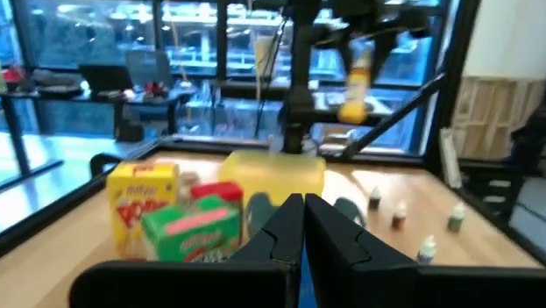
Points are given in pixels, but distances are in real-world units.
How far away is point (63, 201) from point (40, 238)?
7.8 centimetres

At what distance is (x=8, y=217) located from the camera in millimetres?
1942

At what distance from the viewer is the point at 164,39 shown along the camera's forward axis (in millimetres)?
3395

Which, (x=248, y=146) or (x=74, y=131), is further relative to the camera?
(x=74, y=131)

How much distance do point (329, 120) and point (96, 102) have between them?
1627mm

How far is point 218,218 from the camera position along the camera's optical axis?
9.48 inches

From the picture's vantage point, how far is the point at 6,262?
1.133ft

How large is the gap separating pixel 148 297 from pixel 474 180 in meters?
0.876

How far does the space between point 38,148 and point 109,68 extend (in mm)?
1920

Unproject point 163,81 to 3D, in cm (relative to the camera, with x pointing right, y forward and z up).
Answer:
(-125.2, 325.0, 83.1)

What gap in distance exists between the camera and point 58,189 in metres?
2.379

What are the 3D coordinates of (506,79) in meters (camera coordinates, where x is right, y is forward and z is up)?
(2.570, 3.081, 0.821)

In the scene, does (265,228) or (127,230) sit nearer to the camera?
(265,228)

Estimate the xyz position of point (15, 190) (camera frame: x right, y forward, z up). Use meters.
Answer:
(-2.113, 2.318, -0.302)

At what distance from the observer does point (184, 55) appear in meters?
3.450

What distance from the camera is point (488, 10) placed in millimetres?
2873

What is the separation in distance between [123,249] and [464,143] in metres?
3.972

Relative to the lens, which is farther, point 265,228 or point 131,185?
point 131,185

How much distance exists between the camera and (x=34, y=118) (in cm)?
355.5

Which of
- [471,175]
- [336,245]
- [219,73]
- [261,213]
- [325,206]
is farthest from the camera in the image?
[219,73]

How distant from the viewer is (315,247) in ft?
0.273

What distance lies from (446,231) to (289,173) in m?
0.275

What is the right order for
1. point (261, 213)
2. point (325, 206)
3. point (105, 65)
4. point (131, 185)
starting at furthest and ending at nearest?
point (105, 65), point (261, 213), point (131, 185), point (325, 206)
